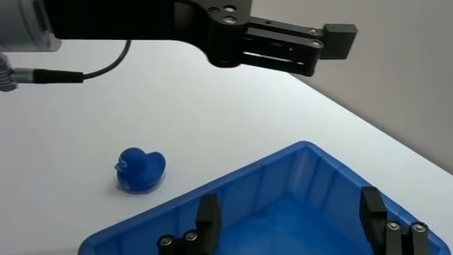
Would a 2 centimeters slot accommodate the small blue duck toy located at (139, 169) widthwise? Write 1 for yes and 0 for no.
0
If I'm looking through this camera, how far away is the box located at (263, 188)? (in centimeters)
Approximately 35.1 centimeters.
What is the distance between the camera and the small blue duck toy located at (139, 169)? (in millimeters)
Approximately 368 millimeters.
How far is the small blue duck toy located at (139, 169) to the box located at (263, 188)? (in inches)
Approximately 5.3 inches.
